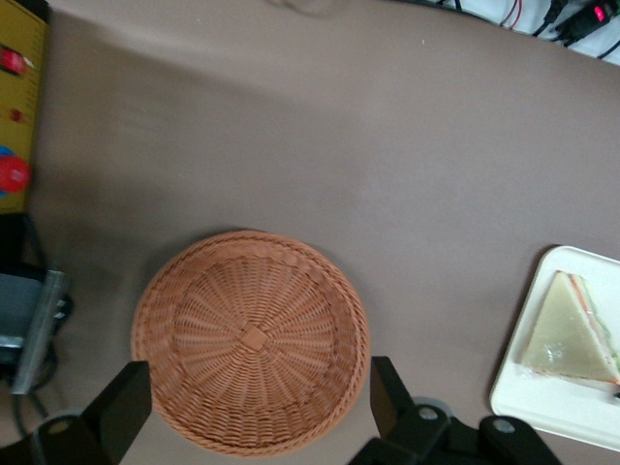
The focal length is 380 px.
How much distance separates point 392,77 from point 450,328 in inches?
13.87

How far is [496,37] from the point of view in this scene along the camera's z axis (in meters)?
0.485

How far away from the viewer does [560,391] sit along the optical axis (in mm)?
544

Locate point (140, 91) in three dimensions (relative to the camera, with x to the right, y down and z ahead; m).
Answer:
(-0.219, -0.186, 0.477)

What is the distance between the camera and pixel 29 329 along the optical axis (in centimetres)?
43.5

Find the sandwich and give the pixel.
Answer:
[572,334]

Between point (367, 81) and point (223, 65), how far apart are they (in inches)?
7.33

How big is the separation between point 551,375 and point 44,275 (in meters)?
0.697

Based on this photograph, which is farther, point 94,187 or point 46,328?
point 94,187

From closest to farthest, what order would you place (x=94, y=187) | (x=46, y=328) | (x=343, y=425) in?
(x=46, y=328) → (x=94, y=187) → (x=343, y=425)

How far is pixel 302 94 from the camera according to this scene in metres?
0.485

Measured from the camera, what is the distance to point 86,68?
47.0 cm

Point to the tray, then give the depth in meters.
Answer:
(542, 407), 0.546 meters

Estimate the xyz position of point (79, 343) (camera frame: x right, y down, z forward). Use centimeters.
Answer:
(-31.8, 14.5, 51.0)

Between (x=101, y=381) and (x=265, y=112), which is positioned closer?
(x=265, y=112)

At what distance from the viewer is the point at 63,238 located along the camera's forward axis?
0.492 metres

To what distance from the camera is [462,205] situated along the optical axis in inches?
20.03

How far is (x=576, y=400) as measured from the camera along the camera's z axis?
546 millimetres

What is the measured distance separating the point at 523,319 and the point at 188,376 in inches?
18.62
